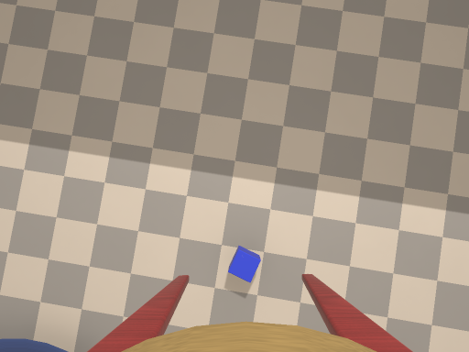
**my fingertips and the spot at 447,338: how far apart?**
~0.255 metres

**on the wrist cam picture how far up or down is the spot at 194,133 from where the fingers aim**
0.096 metres up

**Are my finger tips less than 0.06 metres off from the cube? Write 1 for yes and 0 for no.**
0

